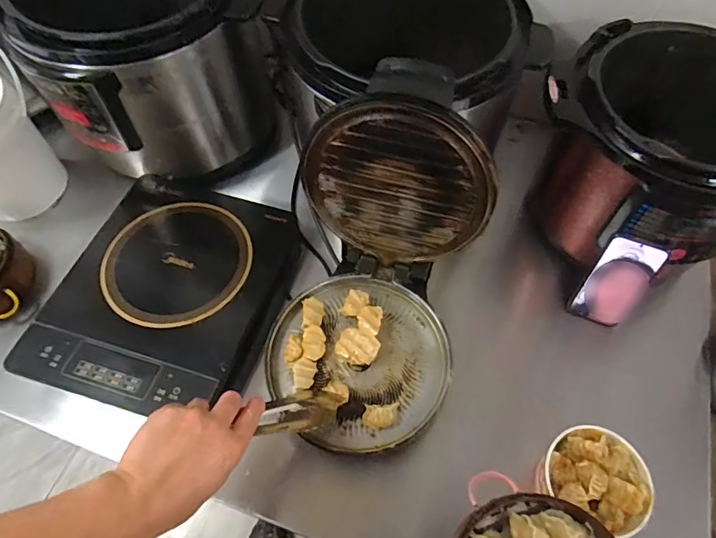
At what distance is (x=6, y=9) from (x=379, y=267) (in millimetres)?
589

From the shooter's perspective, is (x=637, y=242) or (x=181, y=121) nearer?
(x=637, y=242)

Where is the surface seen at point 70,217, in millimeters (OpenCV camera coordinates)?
(-494, -89, 831)

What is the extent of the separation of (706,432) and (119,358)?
31.60 inches

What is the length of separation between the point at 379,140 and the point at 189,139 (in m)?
0.368

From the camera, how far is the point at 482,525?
0.418m

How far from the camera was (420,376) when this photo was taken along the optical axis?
2.103 feet

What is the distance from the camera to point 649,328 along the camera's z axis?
83.9 centimetres

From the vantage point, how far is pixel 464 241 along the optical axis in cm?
61.4

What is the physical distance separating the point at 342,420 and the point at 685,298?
0.620m

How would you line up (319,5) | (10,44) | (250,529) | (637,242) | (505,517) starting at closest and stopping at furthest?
(505,517) → (637,242) → (10,44) → (319,5) → (250,529)

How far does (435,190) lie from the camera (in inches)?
22.47

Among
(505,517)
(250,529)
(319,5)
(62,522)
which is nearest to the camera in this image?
(62,522)

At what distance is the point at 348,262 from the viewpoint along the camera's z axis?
707mm

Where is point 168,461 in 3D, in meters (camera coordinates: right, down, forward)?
(-0.162, 0.165, 0.410)

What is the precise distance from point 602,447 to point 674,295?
41.9cm

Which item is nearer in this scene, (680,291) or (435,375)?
(435,375)

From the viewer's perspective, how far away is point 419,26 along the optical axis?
773 millimetres

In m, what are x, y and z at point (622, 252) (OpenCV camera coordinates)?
(0.358, -0.022, 0.612)

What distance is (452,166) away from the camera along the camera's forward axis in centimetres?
53.7

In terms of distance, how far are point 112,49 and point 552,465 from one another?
0.762 meters

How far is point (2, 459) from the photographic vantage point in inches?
58.00

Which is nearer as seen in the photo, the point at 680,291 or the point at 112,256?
the point at 112,256
